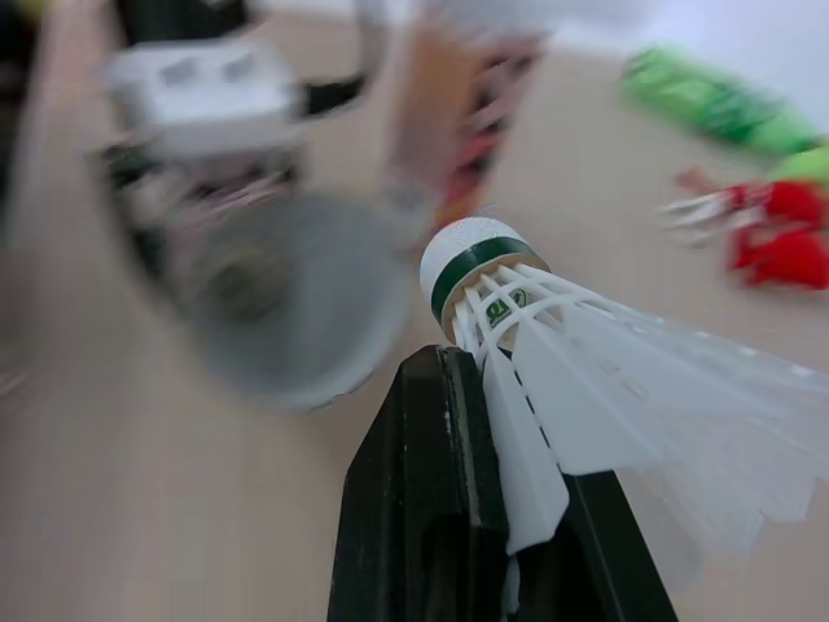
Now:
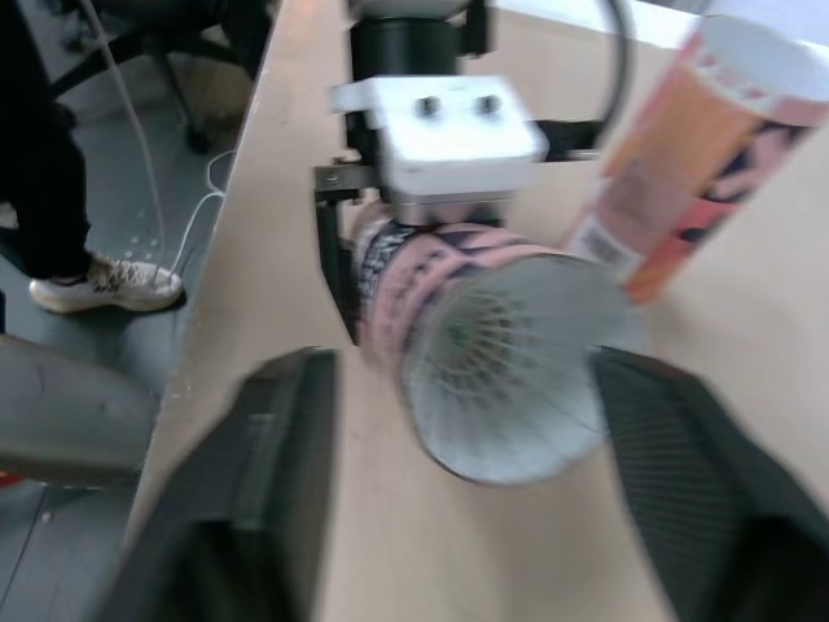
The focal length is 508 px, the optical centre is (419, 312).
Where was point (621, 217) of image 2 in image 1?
[411, 164]
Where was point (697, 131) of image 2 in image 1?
[445, 73]
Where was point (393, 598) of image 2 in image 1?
[257, 542]
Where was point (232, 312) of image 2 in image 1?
[46, 324]
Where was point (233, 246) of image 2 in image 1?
[38, 261]
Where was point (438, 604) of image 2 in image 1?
[302, 535]
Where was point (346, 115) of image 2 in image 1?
[115, 100]
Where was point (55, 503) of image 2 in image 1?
out of view
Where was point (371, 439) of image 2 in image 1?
[214, 409]
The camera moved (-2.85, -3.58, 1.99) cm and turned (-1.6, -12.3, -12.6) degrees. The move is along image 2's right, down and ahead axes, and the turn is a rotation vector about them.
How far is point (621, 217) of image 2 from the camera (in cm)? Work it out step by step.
Same point in image 1: (411, 164)
Lens distortion: small
Corrected for the turn = (411, 164) rotated by (1.6, 12.3, 12.6) degrees = (557, 158)
Disparity in x = 557 - 621 = -64 px
Pixels from centre = 557 - 419 = 138 px
Depth = (focal length · move right - pixels from centre · move ahead) / disparity = (508 · (-2.85) - 138 · 1.99) / (-64) = (-1447.8 - 274.62) / (-64) = -1722.42 / (-64) = 26.9 cm
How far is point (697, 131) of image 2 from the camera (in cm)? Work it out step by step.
Same point in image 1: (445, 73)
Lens distortion: small
Corrected for the turn = (445, 73) rotated by (1.6, 12.3, 12.6) degrees = (615, 68)
Disparity in x = 615 - 697 = -82 px
Pixels from centre = 615 - 419 = 196 px
Depth = (focal length · move right - pixels from centre · move ahead) / disparity = (508 · (-2.85) - 196 · 1.99) / (-82) = (-1447.8 - 390.04) / (-82) = -1837.84 / (-82) = 22.4 cm
